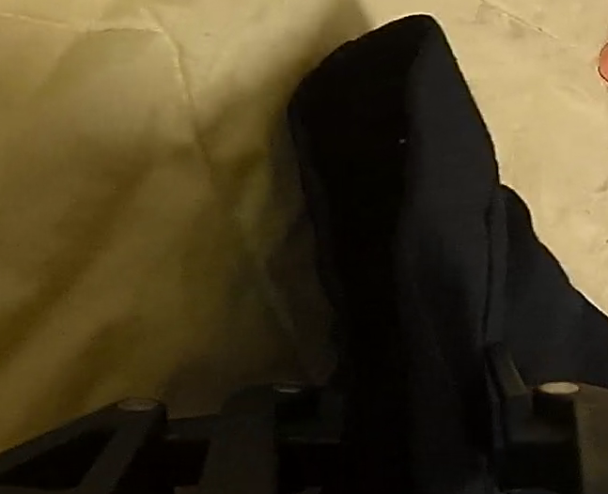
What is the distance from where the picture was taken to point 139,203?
0.140 m

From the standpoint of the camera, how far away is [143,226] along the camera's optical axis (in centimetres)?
14.1

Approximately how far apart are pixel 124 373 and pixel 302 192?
2.45 inches

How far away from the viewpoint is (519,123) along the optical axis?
239 mm

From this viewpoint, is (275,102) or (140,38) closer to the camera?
(140,38)

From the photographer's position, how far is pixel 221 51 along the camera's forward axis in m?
0.153

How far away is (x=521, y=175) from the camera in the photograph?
238 millimetres

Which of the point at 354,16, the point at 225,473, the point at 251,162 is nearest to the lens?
the point at 225,473

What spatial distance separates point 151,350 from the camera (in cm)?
14.2

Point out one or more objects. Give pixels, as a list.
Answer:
- black pants (411, 192)

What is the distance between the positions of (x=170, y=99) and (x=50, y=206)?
35mm

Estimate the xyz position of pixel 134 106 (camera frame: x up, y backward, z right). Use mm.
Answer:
(28, -139, -35)

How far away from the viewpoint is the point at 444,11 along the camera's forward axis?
8.22 inches

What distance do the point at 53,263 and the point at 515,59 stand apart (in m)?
0.182

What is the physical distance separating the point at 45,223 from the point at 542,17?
213 mm

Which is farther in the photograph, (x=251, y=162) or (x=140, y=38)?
(x=251, y=162)

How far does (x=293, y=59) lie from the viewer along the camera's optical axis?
0.167m

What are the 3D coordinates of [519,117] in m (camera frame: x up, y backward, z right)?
(0.046, -0.239, 0.077)
